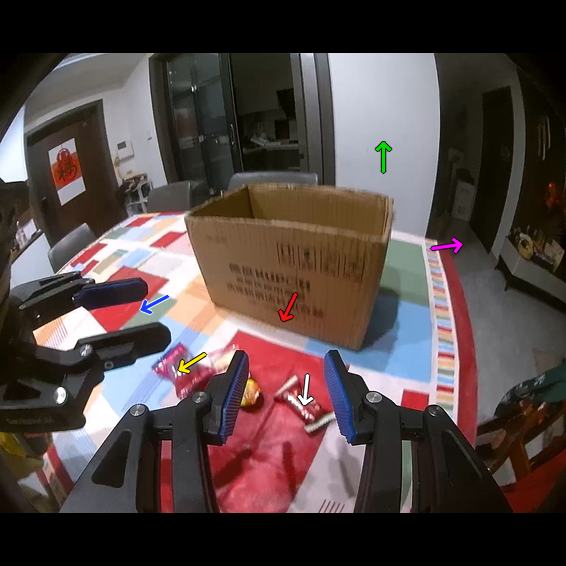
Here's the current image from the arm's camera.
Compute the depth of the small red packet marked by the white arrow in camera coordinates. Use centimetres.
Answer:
19.8
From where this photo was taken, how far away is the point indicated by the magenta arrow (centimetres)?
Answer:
180.1
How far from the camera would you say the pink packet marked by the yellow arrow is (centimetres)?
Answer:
23.0
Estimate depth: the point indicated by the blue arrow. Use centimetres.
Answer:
34.9
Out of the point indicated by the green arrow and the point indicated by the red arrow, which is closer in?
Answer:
point indicated by the red arrow
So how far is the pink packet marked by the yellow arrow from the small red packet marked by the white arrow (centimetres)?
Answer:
14.9
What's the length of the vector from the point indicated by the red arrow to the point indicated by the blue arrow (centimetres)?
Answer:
27.9
